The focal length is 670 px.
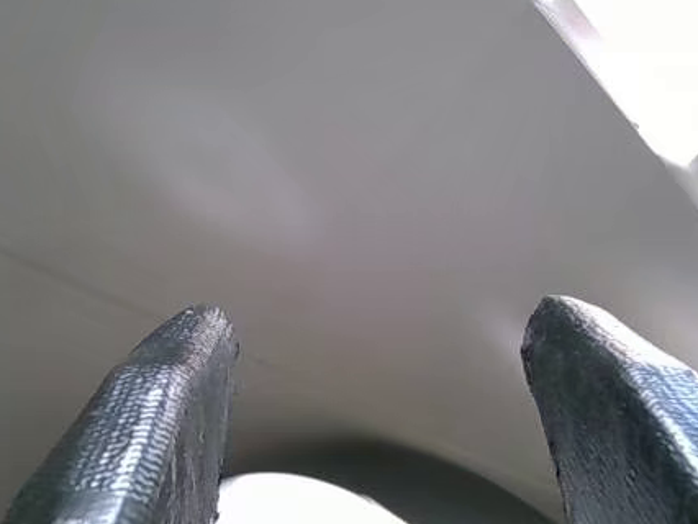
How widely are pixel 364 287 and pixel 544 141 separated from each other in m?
0.125

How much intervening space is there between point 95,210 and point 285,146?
93 mm

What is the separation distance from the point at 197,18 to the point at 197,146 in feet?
0.185

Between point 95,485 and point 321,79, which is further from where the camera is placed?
point 321,79

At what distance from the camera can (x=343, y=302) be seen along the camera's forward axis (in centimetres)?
37.9

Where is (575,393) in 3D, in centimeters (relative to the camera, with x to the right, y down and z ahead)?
(2.9, 1.7, 8.6)

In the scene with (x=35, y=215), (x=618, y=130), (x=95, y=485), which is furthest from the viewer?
(x=618, y=130)

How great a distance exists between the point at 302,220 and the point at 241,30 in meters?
0.100

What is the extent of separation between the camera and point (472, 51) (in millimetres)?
315

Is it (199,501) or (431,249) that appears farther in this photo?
(431,249)

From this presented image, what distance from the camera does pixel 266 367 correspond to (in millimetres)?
390

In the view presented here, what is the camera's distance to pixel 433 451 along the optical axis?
47.7cm

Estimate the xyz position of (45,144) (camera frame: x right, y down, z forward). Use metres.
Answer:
(-0.130, -0.050, 0.280)

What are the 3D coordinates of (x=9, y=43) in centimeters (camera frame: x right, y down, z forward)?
(-13.1, -8.4, 25.3)

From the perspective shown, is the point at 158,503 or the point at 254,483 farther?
the point at 254,483

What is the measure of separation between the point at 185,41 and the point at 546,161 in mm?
201

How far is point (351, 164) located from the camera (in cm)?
33.0

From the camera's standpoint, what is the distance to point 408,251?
0.372 meters

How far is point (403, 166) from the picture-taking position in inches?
13.39

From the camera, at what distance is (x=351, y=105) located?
0.312 metres

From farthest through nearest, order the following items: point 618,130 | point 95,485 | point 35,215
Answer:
point 618,130 → point 35,215 → point 95,485

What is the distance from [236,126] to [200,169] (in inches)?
1.04

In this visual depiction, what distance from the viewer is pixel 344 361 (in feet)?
1.331
